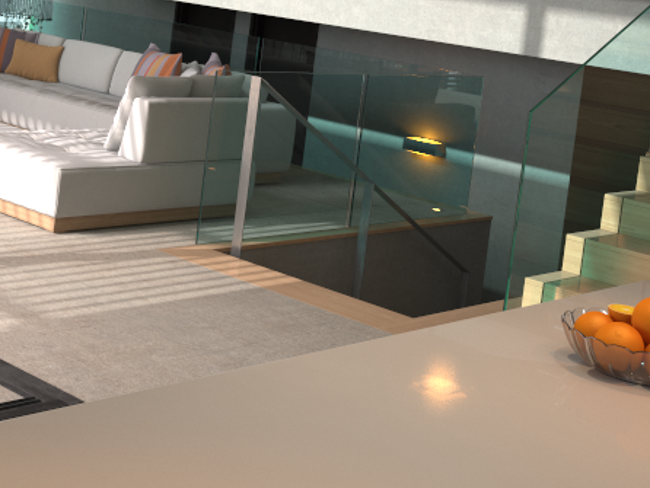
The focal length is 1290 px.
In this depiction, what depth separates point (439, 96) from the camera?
345 inches

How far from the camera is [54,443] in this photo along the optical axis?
1.87 m

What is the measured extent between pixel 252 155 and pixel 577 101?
2244 millimetres

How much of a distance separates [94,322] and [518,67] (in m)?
5.68

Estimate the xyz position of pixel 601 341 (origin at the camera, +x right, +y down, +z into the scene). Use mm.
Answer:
(511, 174, 2529)

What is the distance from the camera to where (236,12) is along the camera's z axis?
12173mm

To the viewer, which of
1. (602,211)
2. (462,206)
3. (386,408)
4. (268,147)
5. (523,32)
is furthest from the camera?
(462,206)

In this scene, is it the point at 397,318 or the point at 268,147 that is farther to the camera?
the point at 268,147

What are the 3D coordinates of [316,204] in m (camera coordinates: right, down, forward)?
(-0.05, -0.24, 8.00)

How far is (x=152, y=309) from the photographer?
587 centimetres

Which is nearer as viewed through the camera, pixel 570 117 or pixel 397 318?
pixel 570 117

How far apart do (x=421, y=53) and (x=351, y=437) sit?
9.05 metres

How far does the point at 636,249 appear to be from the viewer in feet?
19.8

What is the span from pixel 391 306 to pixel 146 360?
12.1ft

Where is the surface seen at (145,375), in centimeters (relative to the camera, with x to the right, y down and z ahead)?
(-69, 49, 500)

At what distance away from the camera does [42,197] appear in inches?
274

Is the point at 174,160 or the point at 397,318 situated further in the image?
the point at 174,160

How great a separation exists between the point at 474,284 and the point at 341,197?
5.41 feet

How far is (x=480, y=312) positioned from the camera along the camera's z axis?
666cm

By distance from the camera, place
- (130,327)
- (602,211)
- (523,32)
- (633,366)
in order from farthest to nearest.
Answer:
(523,32) → (602,211) → (130,327) → (633,366)

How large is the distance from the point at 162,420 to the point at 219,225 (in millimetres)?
5352

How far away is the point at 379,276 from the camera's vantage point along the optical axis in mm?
8483

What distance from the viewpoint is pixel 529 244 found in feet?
18.8
